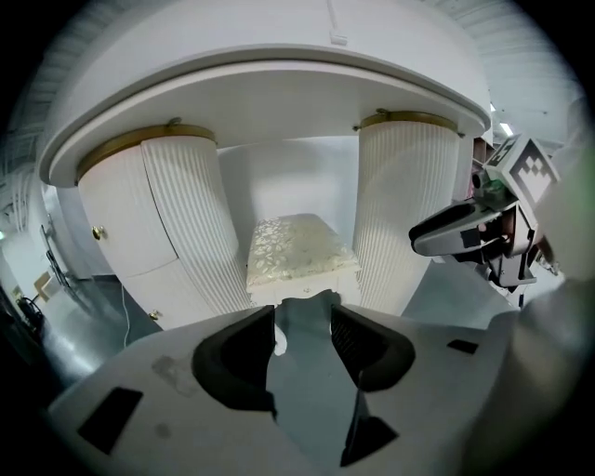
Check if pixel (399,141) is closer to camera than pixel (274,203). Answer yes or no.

yes

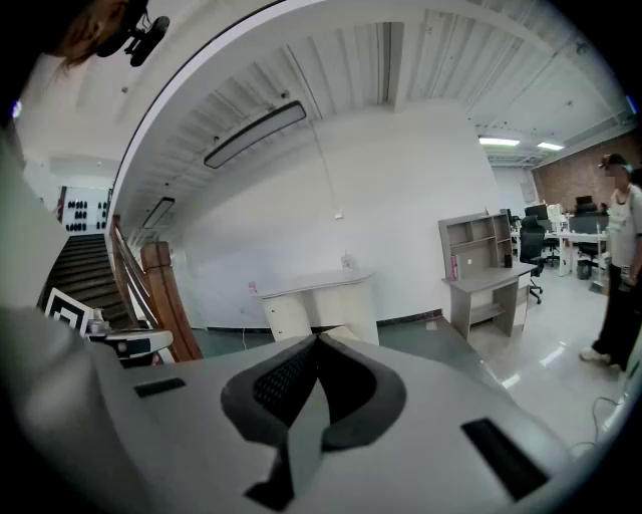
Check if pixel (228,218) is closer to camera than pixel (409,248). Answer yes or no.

no

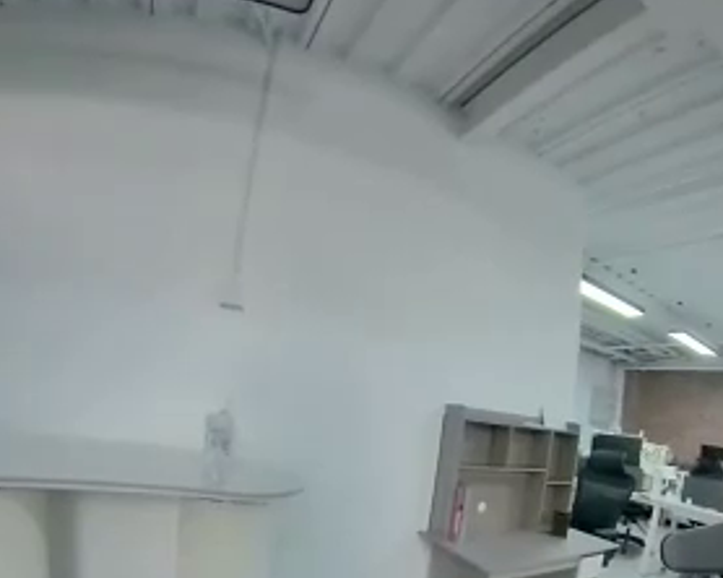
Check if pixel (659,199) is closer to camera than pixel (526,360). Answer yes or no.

no

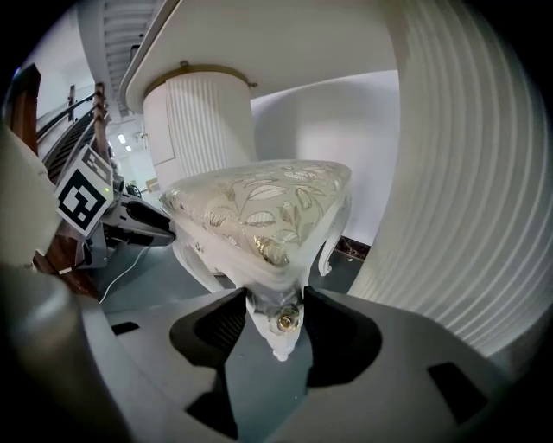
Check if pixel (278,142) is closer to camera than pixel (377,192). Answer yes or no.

no

